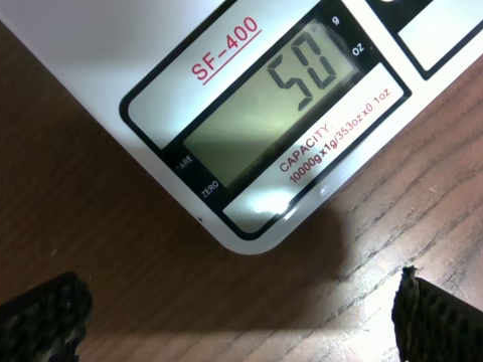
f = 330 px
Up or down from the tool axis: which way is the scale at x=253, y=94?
In the end effector's frame, the vertical direction toward the scale at x=253, y=94 is up.
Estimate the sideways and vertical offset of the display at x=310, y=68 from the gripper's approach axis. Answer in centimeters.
In the gripper frame, pointing the fingers straight at the display at x=310, y=68 calls for a shift of 2.0 cm to the right and 6.0 cm up.
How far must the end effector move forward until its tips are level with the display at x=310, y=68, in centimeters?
The approach-axis offset between the TCP and the display at x=310, y=68 is 2.9 cm.
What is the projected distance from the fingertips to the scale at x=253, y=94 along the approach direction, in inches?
Moving straight along its axis, the tool tip reaches the level of the scale at x=253, y=94 after 1.0 in.
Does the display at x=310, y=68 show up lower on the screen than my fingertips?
No.
